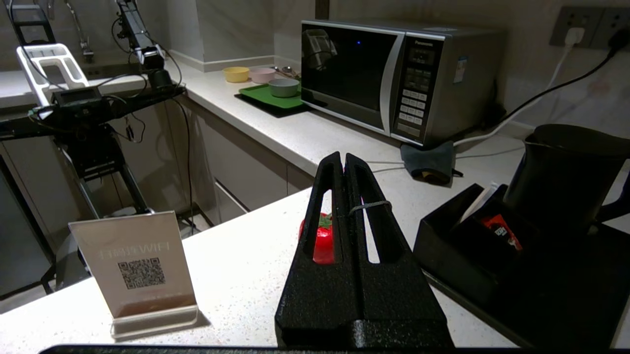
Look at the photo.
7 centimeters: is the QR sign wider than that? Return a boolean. True
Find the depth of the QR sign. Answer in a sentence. Measured from the camera, the QR sign is 36.3 centimeters away.
